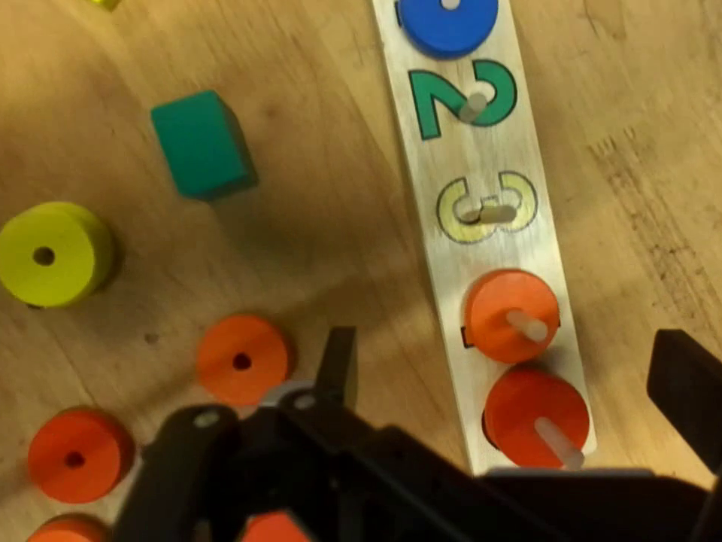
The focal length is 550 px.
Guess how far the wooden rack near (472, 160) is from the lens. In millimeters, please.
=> 217 millimeters.
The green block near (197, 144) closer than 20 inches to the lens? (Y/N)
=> Y
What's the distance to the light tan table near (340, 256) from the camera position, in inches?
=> Estimated at 9.1 inches.
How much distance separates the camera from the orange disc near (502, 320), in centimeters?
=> I'd say 21.3 centimeters.
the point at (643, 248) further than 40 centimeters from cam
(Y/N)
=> N
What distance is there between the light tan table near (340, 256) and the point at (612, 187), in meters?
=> Around 0.120 meters, point to point.
